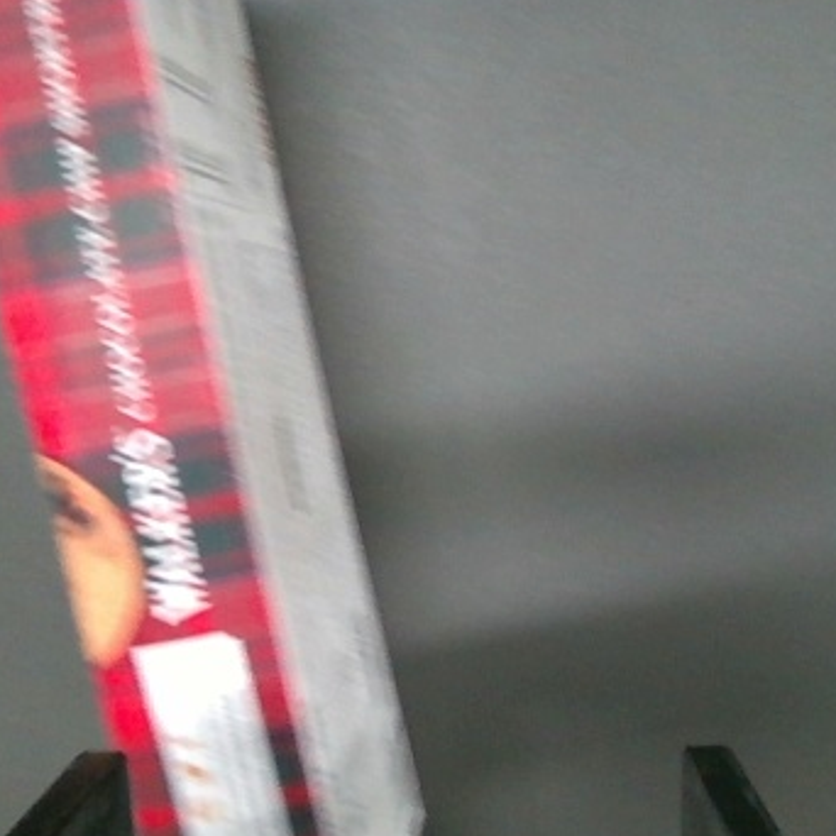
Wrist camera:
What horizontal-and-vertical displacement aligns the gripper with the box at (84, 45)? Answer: Translate 59 mm left and 123 mm up.
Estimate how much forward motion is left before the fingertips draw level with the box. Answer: It's 32 mm.
